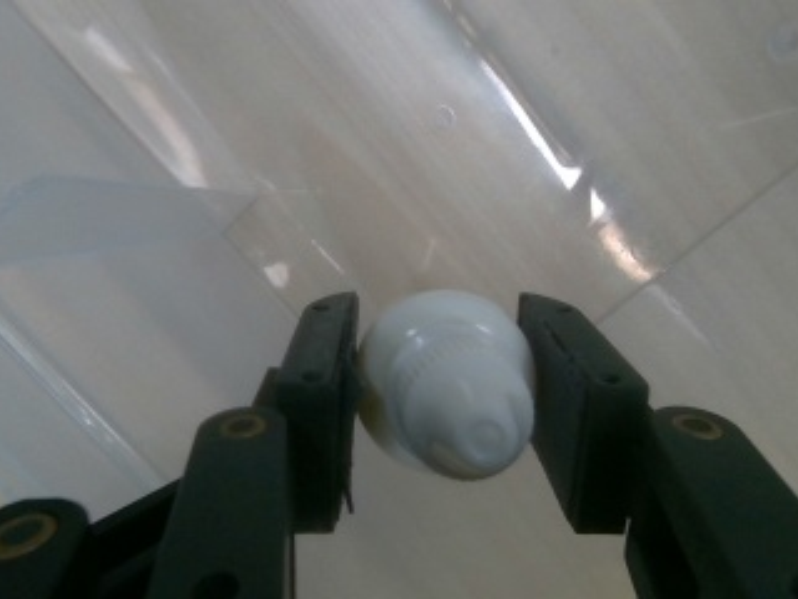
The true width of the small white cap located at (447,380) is 2.7 centimeters.
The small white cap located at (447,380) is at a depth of 7.6 centimeters.
